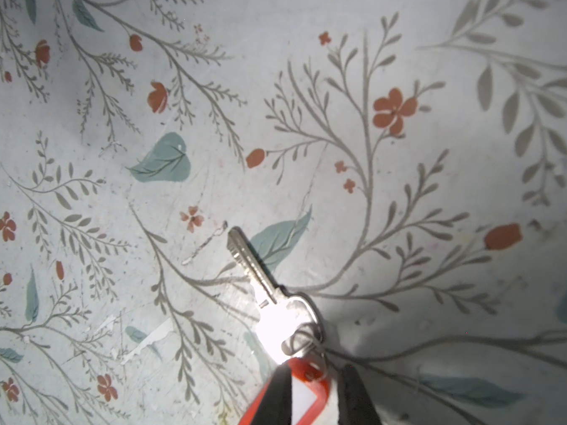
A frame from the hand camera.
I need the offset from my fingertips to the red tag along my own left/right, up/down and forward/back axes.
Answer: 0.1 centimetres left, 1.4 centimetres down and 0.6 centimetres forward
